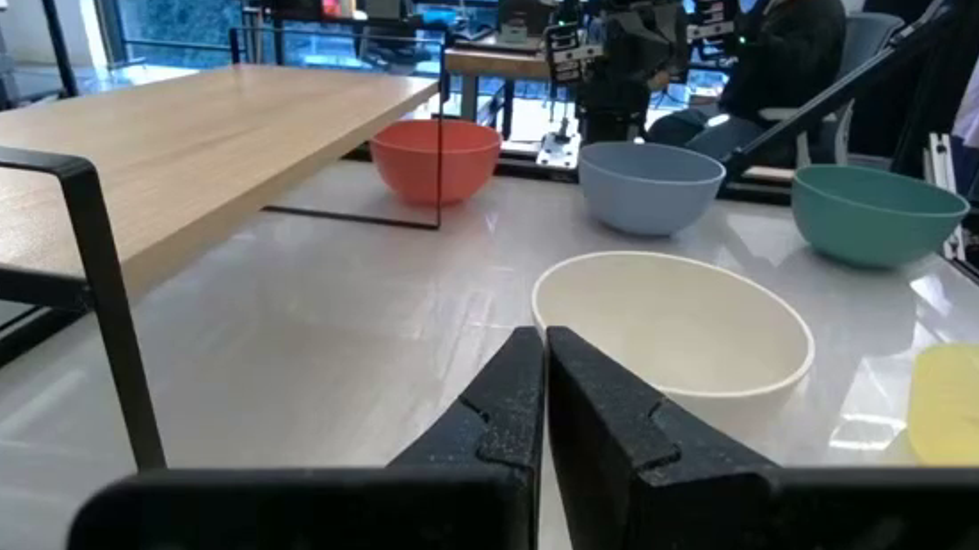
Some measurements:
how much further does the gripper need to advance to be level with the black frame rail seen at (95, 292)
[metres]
Approx. 0.056 metres

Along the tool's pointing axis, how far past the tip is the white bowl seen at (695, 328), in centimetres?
Approx. 22.0 centimetres

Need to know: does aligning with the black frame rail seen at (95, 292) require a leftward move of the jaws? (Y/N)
Y

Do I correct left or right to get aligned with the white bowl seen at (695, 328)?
Right

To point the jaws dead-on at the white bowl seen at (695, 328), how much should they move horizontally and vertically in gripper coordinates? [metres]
Right 0.115 metres; down 0.109 metres

